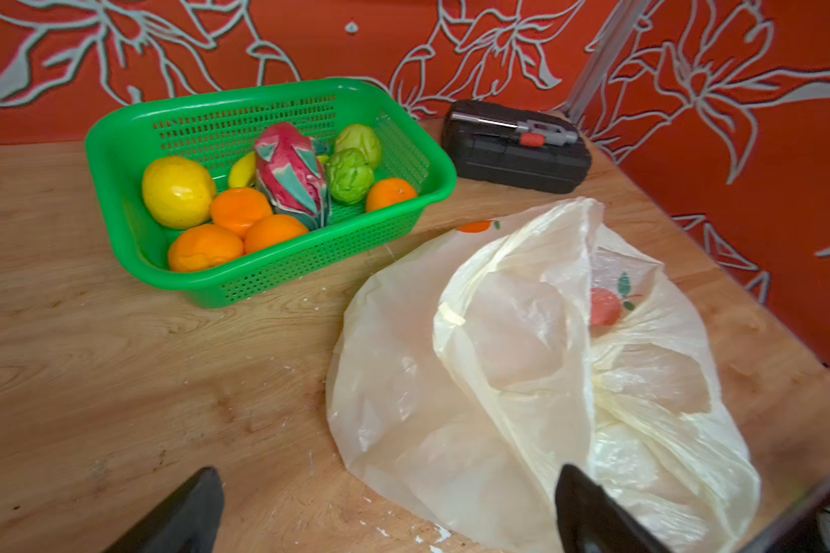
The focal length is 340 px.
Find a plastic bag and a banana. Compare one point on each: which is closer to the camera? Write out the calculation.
Plastic bag: at (523, 376), depth ≈ 23.8 cm
Banana: at (243, 170), depth ≈ 46.0 cm
Depths: 23.8 < 46.0
Answer: plastic bag
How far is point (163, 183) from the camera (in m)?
0.372
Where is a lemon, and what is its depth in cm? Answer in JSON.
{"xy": [178, 190], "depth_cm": 37.4}
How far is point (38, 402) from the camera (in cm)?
30.1
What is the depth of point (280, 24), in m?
0.500
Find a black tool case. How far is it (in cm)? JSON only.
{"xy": [515, 154], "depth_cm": 54.6}
